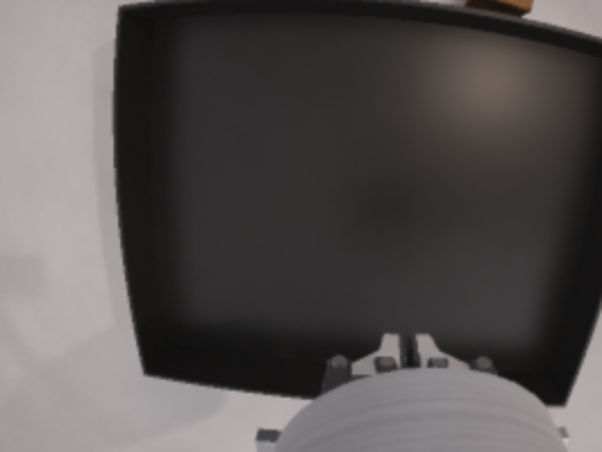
the tray located at (366,185) range from camera = 21.5cm
point (162,389) distance from viewpoint = 28.4cm
point (60,330)–the tray located at (366,185) distance = 25.3cm
point (210,28) distance from viewpoint = 20.4cm
farthest of point (210,164) and point (60,330) = Point (60,330)
point (523,289) camera range = 21.6cm
distance from camera to point (205,364) = 24.4cm
measured distance point (162,389) to point (523,289) = 25.5cm
